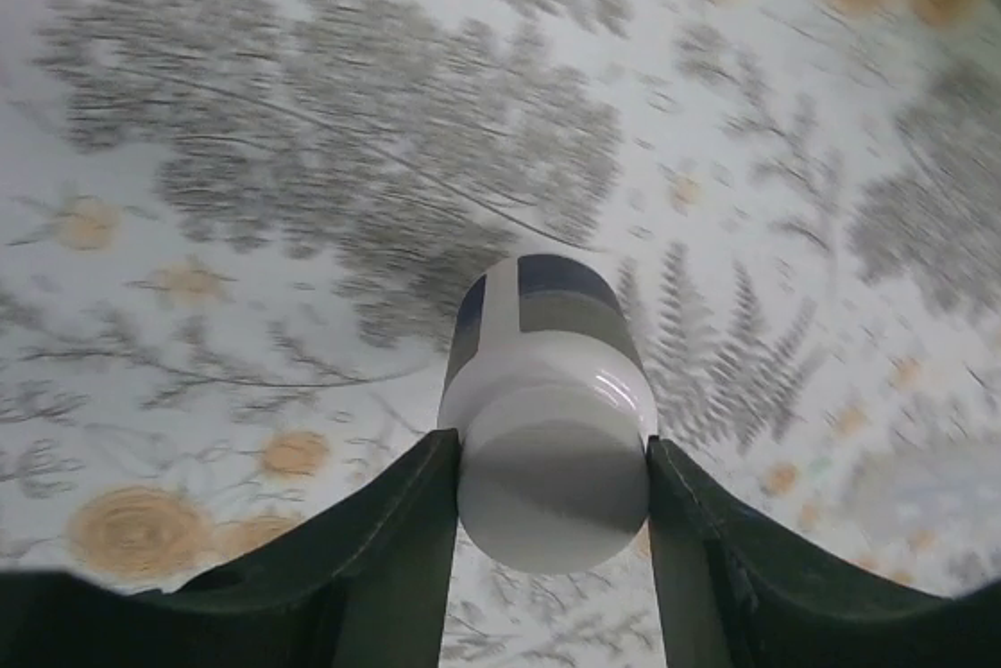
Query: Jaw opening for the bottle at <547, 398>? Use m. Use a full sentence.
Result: The real width of the bottle at <547, 398> is roughly 0.042 m.
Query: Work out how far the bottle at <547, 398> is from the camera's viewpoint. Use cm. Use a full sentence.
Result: Seen from the camera, the bottle at <547, 398> lies at a depth of 13.5 cm.
